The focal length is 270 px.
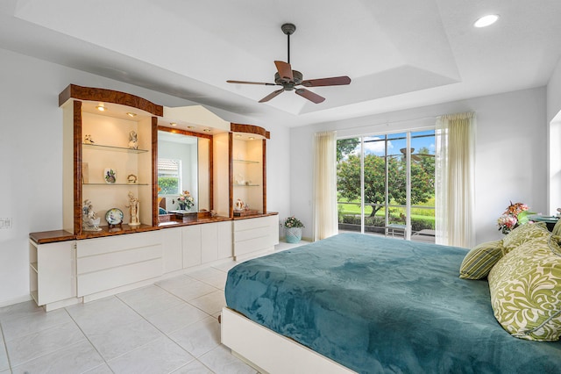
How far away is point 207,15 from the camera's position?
9.48 feet

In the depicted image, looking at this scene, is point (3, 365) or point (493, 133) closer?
point (3, 365)

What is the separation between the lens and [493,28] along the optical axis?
2.49m

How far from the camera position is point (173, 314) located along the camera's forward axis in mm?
2830

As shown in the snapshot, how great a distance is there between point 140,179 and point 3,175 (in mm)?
1405

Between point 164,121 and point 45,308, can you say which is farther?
point 164,121

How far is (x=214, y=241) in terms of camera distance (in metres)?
4.45

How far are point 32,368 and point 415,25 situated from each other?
445 centimetres

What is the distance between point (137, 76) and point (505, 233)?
5548mm

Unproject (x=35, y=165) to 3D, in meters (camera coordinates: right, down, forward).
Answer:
(-2.83, -0.25, 3.14)

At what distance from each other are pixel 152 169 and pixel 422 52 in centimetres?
379

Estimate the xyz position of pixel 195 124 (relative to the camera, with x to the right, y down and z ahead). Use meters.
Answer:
(-1.33, -0.99, 4.27)

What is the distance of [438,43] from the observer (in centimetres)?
299

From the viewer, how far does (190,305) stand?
3055 mm

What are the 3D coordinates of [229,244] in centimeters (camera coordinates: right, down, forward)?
(-88, 99, 468)

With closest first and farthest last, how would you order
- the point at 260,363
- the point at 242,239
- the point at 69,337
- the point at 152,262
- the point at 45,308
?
1. the point at 260,363
2. the point at 69,337
3. the point at 45,308
4. the point at 152,262
5. the point at 242,239

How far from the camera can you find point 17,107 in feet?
9.95

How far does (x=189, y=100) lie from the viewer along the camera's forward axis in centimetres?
464

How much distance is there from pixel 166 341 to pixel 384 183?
16.0ft

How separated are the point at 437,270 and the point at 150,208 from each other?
348 centimetres

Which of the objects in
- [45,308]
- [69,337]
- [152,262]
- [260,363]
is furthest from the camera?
[152,262]

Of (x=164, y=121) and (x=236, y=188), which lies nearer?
(x=164, y=121)

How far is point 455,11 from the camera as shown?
2256 mm
